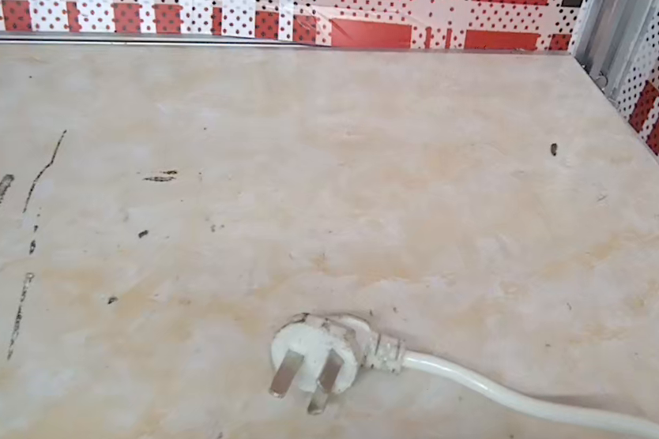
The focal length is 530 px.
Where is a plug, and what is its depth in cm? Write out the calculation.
Location: (321, 346)
Edges: (272, 361), (399, 368)
Apparent span = √((399 − 272)² + (368 − 361)²) = 127 px
Physical span ≈ 5.0 cm
Depth = focal length × physical span / apparent span = 530 × 5.0 / 127 = 20.9 cm
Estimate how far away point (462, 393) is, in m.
0.212
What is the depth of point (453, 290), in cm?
24.8
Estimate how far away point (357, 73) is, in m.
0.379
